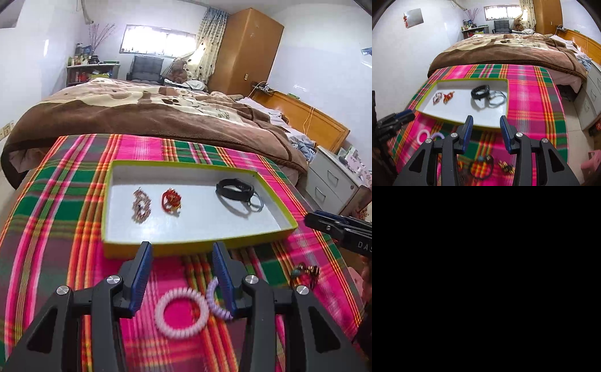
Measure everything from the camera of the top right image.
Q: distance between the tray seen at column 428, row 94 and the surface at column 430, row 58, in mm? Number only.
1572
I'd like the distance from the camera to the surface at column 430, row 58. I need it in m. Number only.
1.371
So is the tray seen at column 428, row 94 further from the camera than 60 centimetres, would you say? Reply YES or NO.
NO
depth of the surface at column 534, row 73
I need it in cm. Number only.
30.0
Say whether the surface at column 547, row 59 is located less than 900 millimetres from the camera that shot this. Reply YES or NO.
YES
